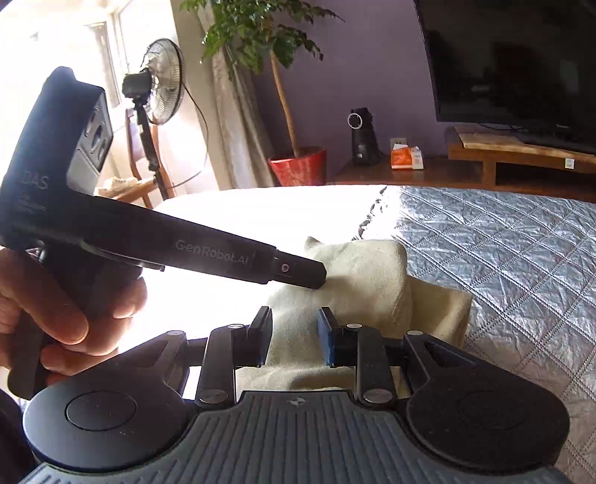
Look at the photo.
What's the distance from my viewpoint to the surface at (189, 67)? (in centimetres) About 100 centimetres.
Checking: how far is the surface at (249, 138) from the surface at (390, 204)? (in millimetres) Roughly 990 millimetres.
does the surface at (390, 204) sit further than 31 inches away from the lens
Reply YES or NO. NO
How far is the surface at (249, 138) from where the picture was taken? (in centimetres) Its depth is about 122 centimetres.
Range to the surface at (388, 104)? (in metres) 1.04 metres, roughly.
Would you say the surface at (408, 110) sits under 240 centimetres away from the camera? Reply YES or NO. YES
